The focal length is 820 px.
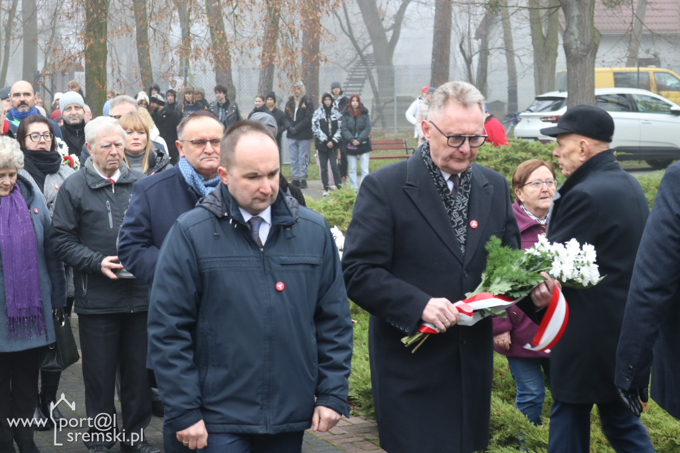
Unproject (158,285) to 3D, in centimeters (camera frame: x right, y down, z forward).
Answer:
(-70, 23, 315)

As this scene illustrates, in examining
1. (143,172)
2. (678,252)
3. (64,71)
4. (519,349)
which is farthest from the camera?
(64,71)

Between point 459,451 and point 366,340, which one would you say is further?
point 366,340

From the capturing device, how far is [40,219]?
17.3 ft

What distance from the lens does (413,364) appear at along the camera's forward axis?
3.64 metres

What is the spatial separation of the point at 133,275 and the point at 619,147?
56.9 ft

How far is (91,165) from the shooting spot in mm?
5332

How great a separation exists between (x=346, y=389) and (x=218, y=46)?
12855 mm

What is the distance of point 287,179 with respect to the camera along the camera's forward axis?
64.2 ft

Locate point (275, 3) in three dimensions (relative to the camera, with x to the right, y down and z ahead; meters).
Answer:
(-1.16, -4.00, 14.73)

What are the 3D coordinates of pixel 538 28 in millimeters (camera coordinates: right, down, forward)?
(6405, -6383, 26453)

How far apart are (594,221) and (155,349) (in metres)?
2.25

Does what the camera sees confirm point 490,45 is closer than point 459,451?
No

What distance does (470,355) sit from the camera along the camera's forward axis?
365 centimetres

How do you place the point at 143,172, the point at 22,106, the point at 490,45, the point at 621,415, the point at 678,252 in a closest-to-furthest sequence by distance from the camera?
the point at 678,252, the point at 621,415, the point at 143,172, the point at 22,106, the point at 490,45

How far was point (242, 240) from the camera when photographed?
127 inches

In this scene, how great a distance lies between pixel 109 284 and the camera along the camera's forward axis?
515cm

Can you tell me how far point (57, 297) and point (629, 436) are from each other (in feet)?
11.6

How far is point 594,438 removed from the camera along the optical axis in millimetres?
4789

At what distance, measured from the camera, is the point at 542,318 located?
3832mm

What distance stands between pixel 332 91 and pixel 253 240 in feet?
50.0

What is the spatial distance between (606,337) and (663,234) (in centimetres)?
108

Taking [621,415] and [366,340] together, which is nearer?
[621,415]
